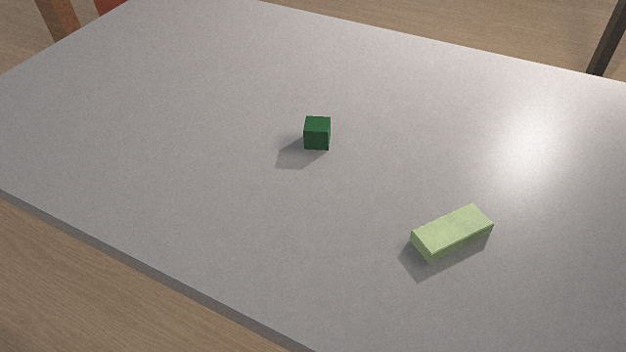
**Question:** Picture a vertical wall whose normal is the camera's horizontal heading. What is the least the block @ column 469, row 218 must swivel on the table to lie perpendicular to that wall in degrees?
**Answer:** 65 degrees

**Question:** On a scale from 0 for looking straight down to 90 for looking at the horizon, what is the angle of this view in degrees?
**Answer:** 44 degrees

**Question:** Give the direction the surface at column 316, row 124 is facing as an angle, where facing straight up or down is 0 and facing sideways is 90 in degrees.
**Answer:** 0 degrees

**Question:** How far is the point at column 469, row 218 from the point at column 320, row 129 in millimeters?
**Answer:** 218 mm

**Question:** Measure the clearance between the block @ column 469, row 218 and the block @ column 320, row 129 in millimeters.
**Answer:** 174 mm

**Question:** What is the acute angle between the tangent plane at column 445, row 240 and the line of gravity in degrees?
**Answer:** 89 degrees

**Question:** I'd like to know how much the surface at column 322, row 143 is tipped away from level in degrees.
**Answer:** 90 degrees

